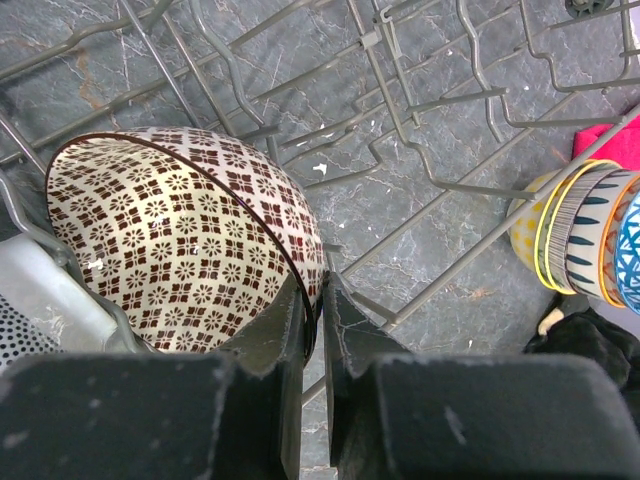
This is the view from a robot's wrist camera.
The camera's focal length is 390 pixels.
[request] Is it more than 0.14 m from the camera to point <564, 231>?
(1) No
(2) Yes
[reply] (2) Yes
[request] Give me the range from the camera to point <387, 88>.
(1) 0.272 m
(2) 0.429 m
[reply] (1) 0.272 m
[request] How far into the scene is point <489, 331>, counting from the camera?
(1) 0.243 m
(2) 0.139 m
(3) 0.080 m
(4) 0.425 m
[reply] (4) 0.425 m
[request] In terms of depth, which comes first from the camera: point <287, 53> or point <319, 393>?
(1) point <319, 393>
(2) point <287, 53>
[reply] (2) point <287, 53>
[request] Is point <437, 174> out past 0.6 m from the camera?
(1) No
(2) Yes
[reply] (1) No
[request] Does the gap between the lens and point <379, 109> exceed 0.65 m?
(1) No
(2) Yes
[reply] (1) No
